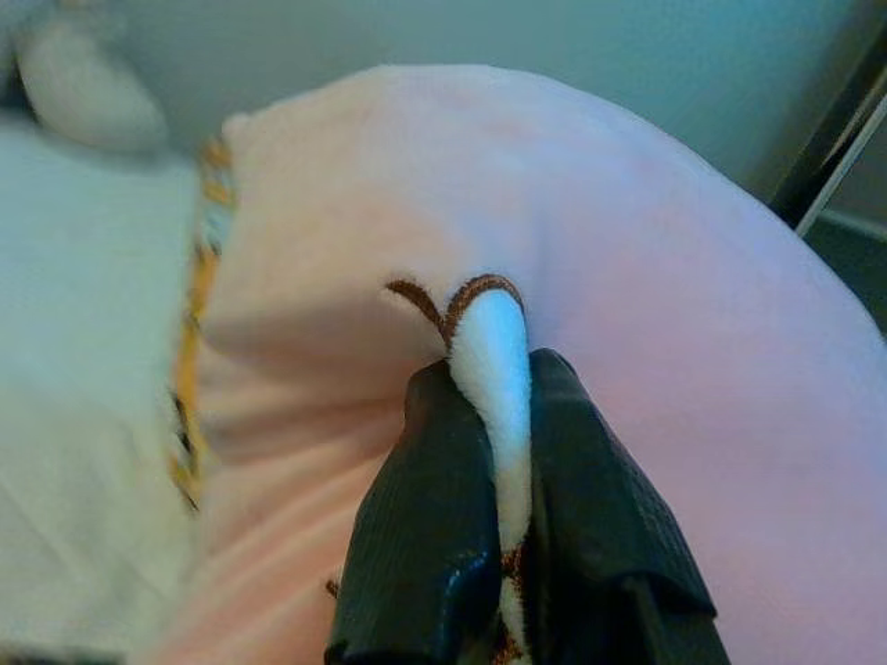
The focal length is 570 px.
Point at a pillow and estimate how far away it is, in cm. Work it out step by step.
Position in the image: (88, 96)
Edge pixels: (36, 112), (130, 70)
Size in pixels = √((130 − 36)² + (112 − 70)²) = 103 px
Real size ≈ 15.6 cm
Distance from the camera = focal length × real size ÷ size in pixels = 570 × 15.6 ÷ 103 = 86.3 cm
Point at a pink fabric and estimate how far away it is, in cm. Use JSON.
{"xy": [725, 353], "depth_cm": 12.8}
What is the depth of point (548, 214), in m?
0.124
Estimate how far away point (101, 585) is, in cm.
30.5
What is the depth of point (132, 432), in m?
0.412
